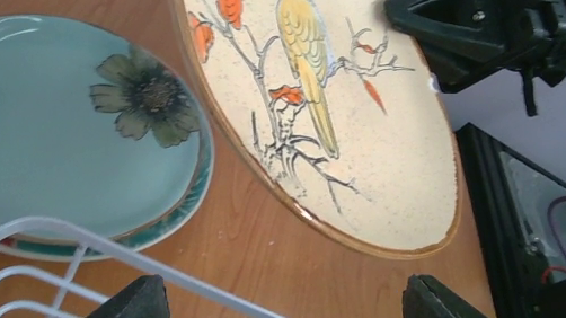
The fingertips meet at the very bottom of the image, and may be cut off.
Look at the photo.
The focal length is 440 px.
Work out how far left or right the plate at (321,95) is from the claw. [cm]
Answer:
1.8 centimetres right
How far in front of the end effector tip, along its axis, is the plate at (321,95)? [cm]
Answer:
Roughly 12.3 centimetres
